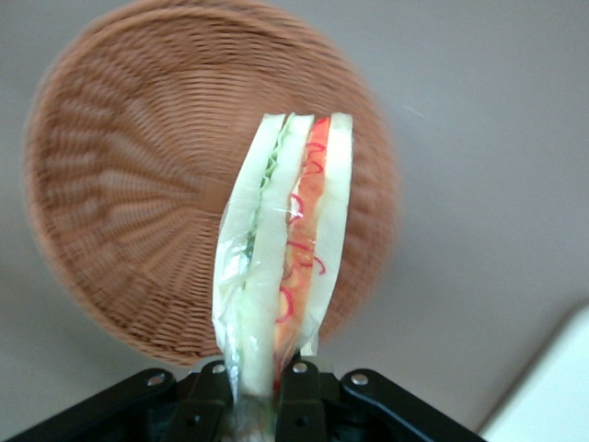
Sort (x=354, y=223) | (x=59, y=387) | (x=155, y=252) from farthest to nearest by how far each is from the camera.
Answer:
(x=59, y=387) > (x=155, y=252) > (x=354, y=223)

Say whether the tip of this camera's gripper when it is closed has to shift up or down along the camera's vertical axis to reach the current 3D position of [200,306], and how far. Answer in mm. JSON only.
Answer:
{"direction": "down", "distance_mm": 23}

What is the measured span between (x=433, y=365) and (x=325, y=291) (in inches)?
10.85

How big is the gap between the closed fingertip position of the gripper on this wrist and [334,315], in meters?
0.133

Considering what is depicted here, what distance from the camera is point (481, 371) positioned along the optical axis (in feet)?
1.148

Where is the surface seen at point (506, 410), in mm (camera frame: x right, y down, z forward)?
(211, 185, 356)

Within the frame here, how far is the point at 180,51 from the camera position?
281mm

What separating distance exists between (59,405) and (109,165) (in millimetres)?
283

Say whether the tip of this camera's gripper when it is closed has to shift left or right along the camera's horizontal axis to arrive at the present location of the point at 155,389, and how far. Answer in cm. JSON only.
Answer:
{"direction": "left", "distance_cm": 3.0}

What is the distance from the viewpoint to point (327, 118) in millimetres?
166

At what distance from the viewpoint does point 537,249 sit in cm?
31.8

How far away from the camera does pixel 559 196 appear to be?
307mm

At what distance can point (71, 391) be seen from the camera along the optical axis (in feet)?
1.280

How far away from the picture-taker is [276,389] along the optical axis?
118 millimetres

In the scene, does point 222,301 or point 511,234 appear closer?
point 222,301

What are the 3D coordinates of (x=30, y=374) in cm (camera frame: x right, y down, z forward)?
(-29.1, 16.2, 38.8)

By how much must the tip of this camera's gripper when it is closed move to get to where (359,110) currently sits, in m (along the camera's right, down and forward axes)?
(0.056, -0.133, 0.087)

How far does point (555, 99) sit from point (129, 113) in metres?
0.356

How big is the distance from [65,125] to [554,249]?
1.413 ft

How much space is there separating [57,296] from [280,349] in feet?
1.125

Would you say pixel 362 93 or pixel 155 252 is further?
pixel 155 252

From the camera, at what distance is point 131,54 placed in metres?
0.274

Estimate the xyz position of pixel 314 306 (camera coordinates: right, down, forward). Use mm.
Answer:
(6, 29, 131)

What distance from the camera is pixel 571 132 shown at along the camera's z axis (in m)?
0.294

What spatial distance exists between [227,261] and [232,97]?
0.206 m

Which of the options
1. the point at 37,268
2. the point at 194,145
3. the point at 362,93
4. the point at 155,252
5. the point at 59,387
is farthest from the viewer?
the point at 59,387

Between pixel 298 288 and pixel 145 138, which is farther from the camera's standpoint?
pixel 145 138
